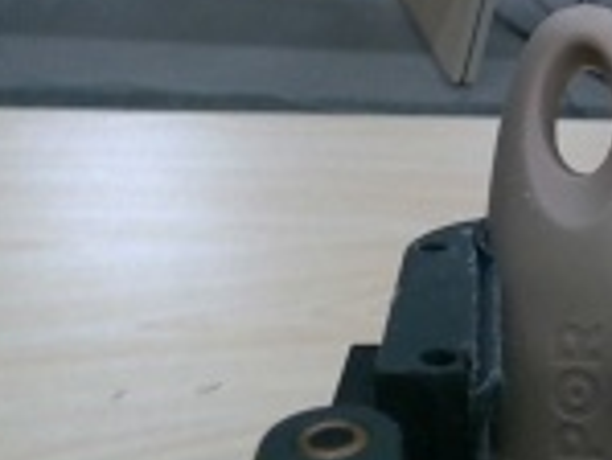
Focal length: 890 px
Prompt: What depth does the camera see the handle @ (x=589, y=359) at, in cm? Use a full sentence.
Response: The estimated depth of the handle @ (x=589, y=359) from the camera is 9.0 cm.

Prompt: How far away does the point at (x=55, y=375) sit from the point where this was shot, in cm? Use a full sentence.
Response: The distance between the lens and the point at (x=55, y=375) is 36.9 cm.

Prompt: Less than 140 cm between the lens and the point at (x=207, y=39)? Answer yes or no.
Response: No.

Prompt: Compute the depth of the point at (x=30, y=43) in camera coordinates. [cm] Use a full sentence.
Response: Looking through the camera, the point at (x=30, y=43) is about 185.8 cm away.

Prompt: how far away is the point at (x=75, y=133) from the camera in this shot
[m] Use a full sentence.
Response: In this image, the depth of the point at (x=75, y=133) is roughly 0.494 m.

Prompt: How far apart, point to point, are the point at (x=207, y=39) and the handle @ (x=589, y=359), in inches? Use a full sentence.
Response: The point at (x=207, y=39) and the handle @ (x=589, y=359) are 76.1 in apart.

